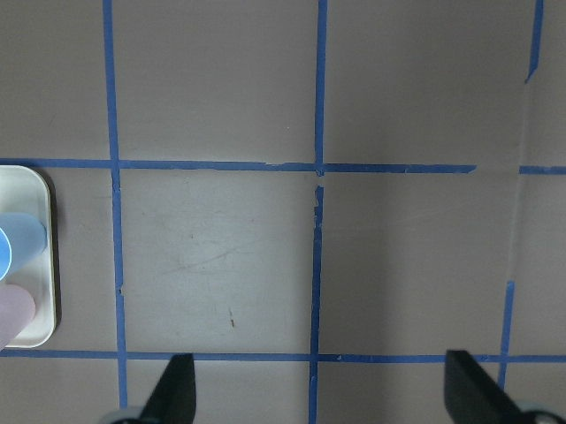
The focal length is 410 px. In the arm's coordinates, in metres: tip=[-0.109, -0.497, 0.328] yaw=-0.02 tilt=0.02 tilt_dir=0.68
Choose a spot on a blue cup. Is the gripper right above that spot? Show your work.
Blue cup: pixel (22, 231)
Spot straight below the gripper: (293, 233)
Offset right in the picture ≈ -0.296 m
Offset up in the picture ≈ 0.016 m
Picture right, in the arm's axes = (cos(yaw), sin(yaw)) = (cos(-0.02), sin(-0.02)) = (1.000, -0.020)
Picture up, in the arm's axes = (-sin(yaw), cos(yaw)) = (0.020, 1.000)
Move = offset right × picture right + offset up × picture up = -0.296 × (1.000, -0.020) + 0.016 × (0.020, 1.000) = (-0.296, 0.022) m
Target = tip + move = (-0.109, -0.497) + (-0.296, 0.022) = (-0.405, -0.475) m
Distance to move = √((-0.296)² + 0.022²) = 0.297 m
Lined up (within 0.02 m)? 0.297 ≥ 0.02, so no
